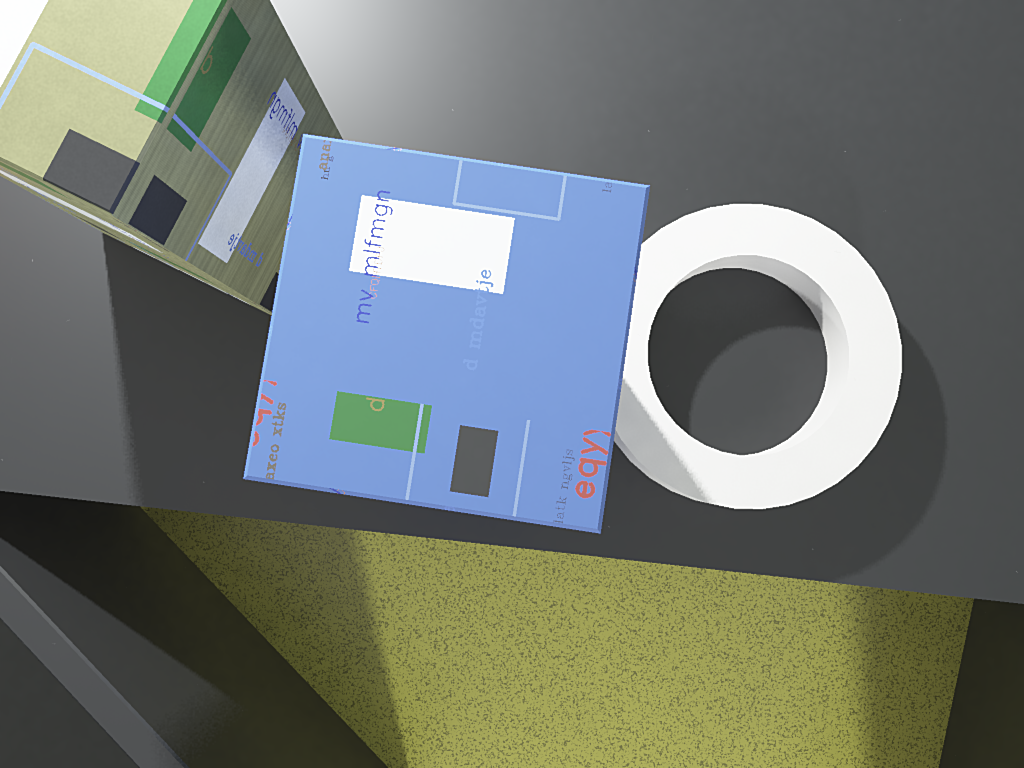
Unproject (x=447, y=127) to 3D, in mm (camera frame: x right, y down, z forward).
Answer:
(-26, -105, 380)

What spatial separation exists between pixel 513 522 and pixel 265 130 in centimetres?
17.8

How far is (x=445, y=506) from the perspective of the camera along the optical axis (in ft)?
0.568

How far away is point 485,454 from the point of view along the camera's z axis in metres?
0.174

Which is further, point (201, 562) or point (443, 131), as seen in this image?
point (201, 562)

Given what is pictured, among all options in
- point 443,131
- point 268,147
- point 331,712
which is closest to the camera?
point 268,147

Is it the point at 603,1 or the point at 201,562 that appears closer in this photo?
the point at 603,1

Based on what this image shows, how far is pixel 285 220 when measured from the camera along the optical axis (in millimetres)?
312

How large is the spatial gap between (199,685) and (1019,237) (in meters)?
0.402

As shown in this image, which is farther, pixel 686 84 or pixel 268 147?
pixel 686 84

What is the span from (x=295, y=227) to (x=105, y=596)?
1.001ft

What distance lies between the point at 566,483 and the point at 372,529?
0.681 feet

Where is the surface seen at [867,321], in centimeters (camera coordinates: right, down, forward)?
(13.4, -2.4, 34.9)

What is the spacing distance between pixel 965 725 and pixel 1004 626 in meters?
0.061

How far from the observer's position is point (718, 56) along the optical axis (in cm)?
38.2

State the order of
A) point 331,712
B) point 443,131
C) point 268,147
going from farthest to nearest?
point 331,712, point 443,131, point 268,147

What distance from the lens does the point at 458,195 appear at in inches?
7.00

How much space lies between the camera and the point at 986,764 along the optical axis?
484 mm

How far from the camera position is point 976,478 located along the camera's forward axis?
0.369m

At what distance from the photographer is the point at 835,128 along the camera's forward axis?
38.0 centimetres

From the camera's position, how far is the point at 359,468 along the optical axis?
0.570 ft

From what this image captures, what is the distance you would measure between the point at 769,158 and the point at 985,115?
9.1 centimetres

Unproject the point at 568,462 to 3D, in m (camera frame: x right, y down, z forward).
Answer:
(0.011, 0.015, 0.174)
